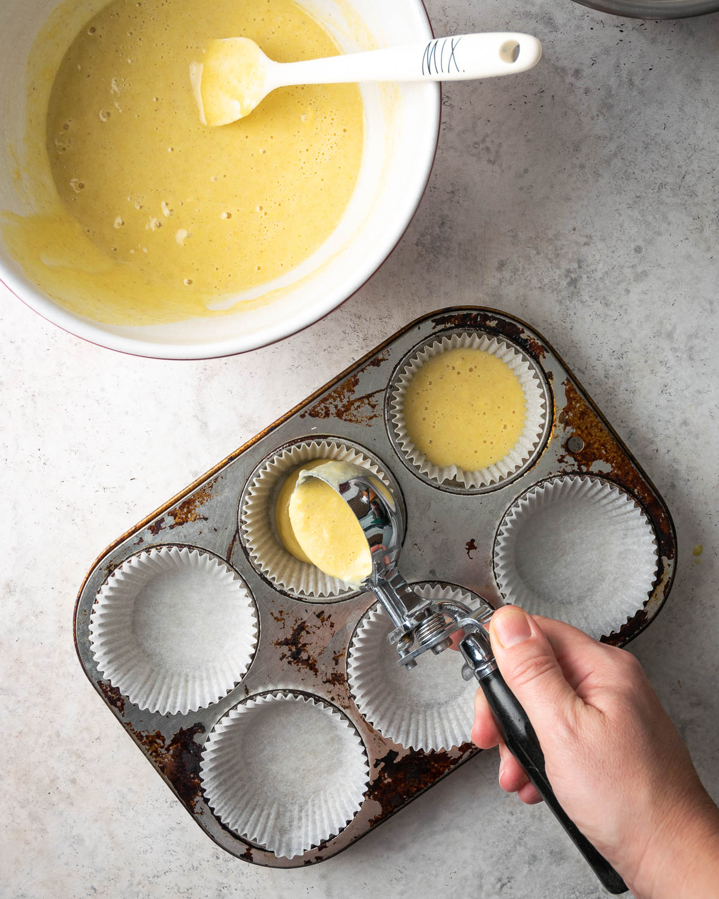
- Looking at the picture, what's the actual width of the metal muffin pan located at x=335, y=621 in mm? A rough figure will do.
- 180 mm.
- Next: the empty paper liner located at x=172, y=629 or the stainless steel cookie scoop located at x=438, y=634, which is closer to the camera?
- The stainless steel cookie scoop.
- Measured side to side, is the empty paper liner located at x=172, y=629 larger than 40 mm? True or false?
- True.
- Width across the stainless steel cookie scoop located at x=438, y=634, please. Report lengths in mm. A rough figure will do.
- 45 mm.
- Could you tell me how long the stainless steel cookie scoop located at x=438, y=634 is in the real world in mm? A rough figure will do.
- 220 mm.
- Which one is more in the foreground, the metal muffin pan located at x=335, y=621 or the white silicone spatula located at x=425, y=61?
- The white silicone spatula.
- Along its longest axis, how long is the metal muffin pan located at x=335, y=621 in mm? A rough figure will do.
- 268 mm.
